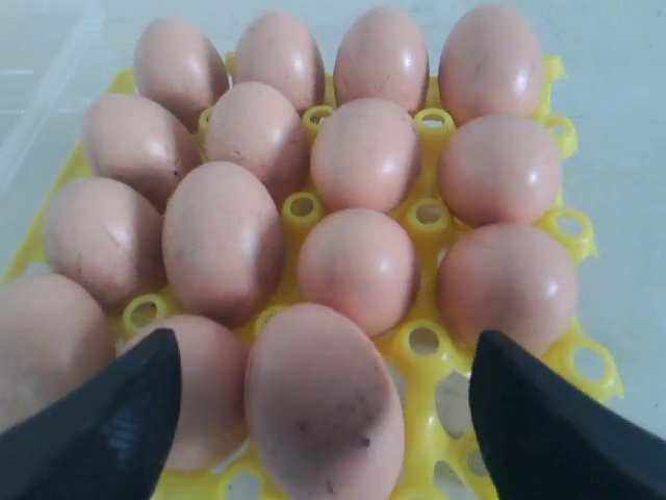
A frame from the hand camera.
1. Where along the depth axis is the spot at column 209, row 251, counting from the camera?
168 mm.
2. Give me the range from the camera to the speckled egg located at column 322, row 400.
131 mm.
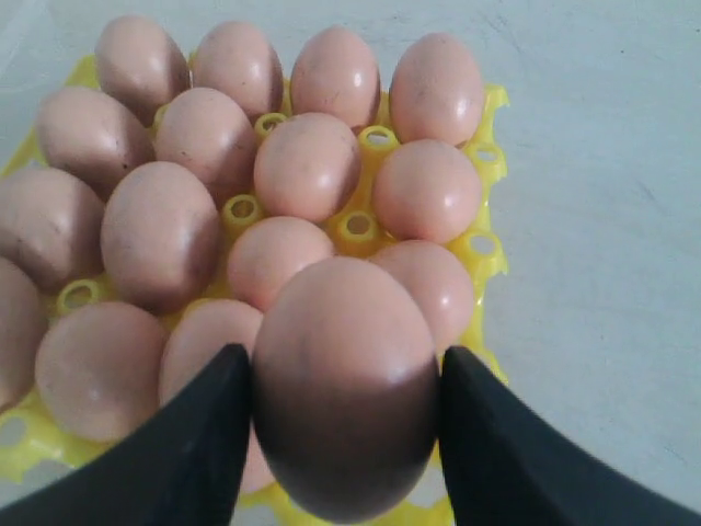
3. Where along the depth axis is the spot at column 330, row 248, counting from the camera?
196 mm.
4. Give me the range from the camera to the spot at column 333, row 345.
98 mm.
